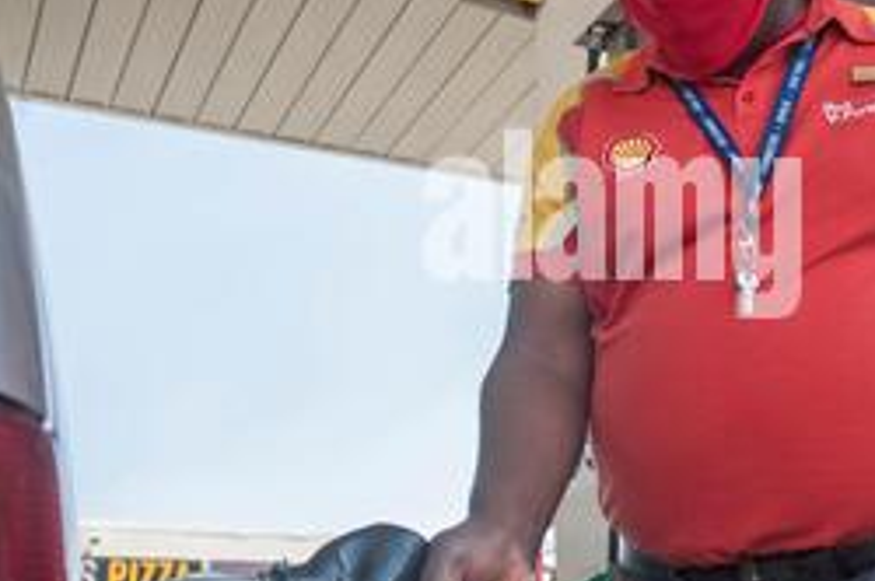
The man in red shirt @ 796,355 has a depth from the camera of 202 cm.
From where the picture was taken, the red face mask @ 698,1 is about 223 cm away.
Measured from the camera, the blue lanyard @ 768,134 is 214 cm away.
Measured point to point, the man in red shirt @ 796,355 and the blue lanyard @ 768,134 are 24 cm apart.
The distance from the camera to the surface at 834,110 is 214 cm.
